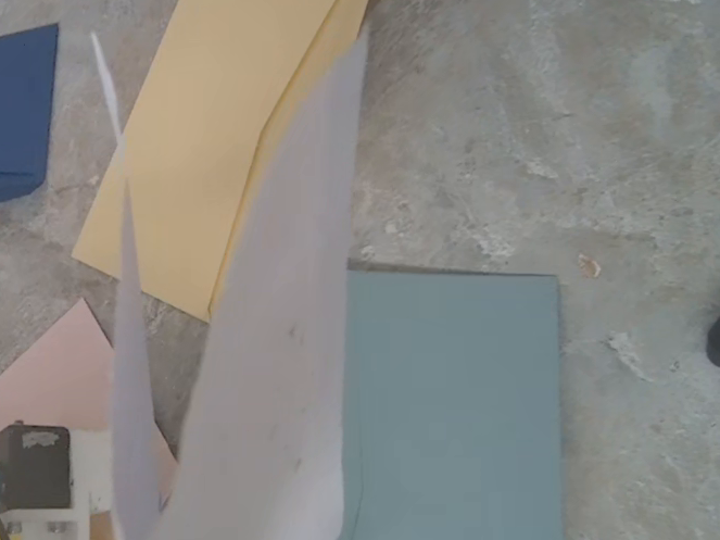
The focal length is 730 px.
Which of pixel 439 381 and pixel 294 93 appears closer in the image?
pixel 439 381

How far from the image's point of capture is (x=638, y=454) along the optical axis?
1.256 feet

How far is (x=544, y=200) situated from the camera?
16.34 inches

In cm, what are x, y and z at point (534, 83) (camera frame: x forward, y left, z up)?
(43.0, -8.2, 8.9)

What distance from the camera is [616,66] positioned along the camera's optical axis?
1.389 feet

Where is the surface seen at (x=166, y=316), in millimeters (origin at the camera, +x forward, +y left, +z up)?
(437, 119, -28)

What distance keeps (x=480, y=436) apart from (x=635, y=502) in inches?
2.68

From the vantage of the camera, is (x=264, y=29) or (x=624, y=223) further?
(x=264, y=29)

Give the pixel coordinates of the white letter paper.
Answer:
(253, 412)

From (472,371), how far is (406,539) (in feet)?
0.284

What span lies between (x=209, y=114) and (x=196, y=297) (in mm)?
110

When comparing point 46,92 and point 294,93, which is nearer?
point 294,93

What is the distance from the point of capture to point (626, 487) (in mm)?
381

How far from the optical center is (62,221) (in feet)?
1.527

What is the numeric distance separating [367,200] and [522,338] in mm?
105

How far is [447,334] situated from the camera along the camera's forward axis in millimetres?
408

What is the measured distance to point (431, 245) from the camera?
16.53 inches

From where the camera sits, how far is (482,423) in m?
0.396
